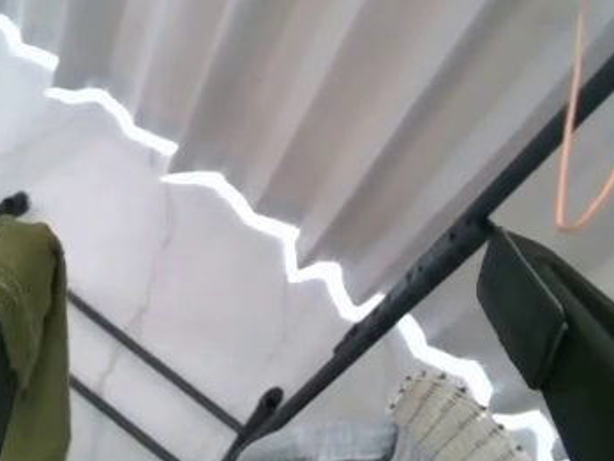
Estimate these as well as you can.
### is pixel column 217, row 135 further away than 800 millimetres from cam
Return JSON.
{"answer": true}

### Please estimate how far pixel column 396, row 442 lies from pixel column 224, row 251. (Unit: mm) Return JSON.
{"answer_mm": 876}

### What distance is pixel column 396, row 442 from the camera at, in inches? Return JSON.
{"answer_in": 25.5}

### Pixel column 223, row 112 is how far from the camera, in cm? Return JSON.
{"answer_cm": 143.3}

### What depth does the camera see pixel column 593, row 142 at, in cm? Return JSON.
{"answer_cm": 114.3}

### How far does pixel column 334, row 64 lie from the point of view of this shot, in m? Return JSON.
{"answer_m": 1.257}

